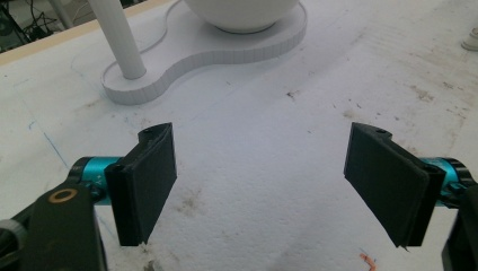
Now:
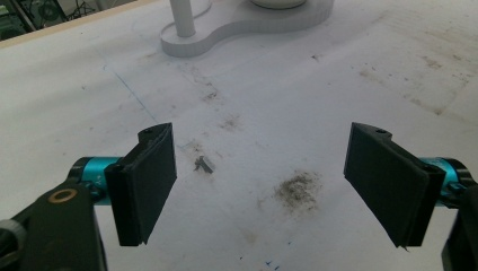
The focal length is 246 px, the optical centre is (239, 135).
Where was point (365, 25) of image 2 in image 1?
[344, 47]
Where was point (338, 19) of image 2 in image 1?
[314, 41]
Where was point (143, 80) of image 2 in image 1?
[80, 142]
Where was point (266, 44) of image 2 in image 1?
[233, 80]
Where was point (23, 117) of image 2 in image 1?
out of view
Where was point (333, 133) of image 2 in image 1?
[318, 208]
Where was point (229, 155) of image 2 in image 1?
[187, 255]
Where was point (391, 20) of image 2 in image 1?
[372, 40]
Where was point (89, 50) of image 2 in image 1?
[14, 100]
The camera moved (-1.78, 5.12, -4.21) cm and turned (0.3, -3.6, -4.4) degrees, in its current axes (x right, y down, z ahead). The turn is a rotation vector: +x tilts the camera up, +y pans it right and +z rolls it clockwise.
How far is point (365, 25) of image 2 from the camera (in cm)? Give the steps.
Same point in image 1: (344, 47)
Lens distortion: small
Without the rotation = (344, 47) rotated by (-0.3, 3.6, 4.4) degrees = (369, 55)
Parallax in y = 55 − 25 = 30 px
Pixels from centre = 55 − 135 = -80 px
Depth = (focal length × move down − pixels from centre × move ahead) ÷ parallax = (246 × 5.12 − (-80) × (-4.21)) ÷ 30 = (1259.52 − 336.8) ÷ 30 = 922.72 ÷ 30 = 30.8 cm
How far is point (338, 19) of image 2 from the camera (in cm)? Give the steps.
Same point in image 1: (314, 41)
Lens distortion: small
Without the rotation = (314, 41) rotated by (-0.3, 3.6, 4.4) degrees = (338, 47)
Parallax in y = 47 − 19 = 28 px
Pixels from centre = 47 − 135 = -88 px
Depth = (focal length × move down − pixels from centre × move ahead) ÷ parallax = (246 × 5.12 − (-88) × (-4.21)) ÷ 28 = (1259.52 − 370.48) ÷ 28 = 889.04 ÷ 28 = 31.8 cm
